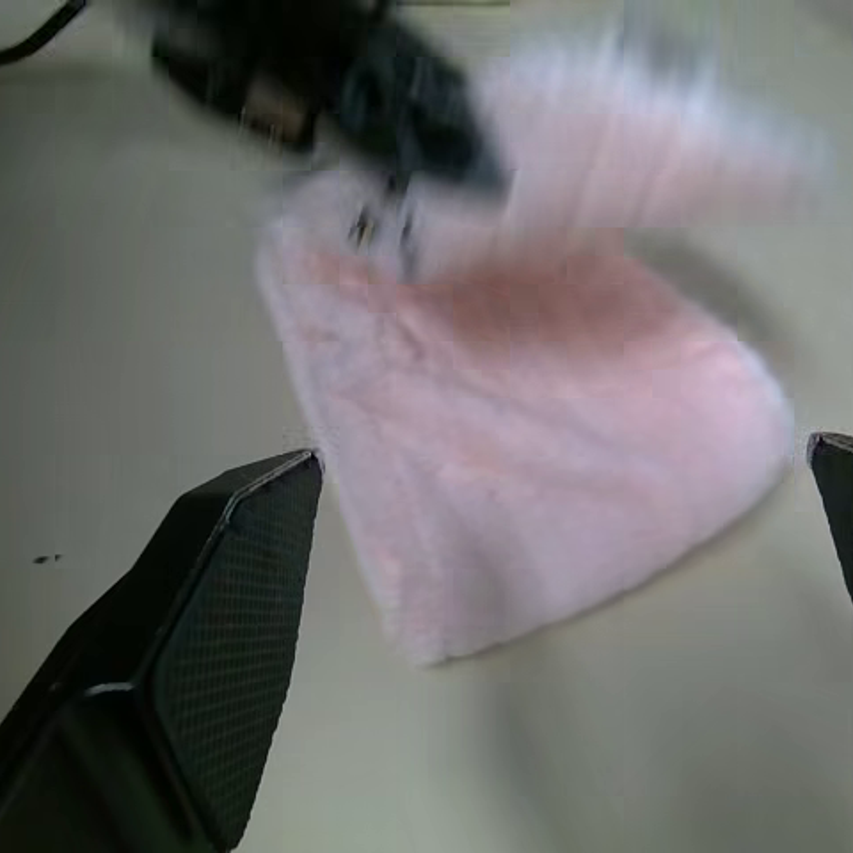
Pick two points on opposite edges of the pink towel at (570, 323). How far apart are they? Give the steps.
True size ≈ 13.6 cm
Edge pixels: (480, 88), (664, 565)
Size in pixels = sqrt((664 - 480)^2 + (565 - 88)^2) = 511 px
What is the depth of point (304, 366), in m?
0.23
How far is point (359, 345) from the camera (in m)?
0.24
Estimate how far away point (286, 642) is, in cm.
8.4
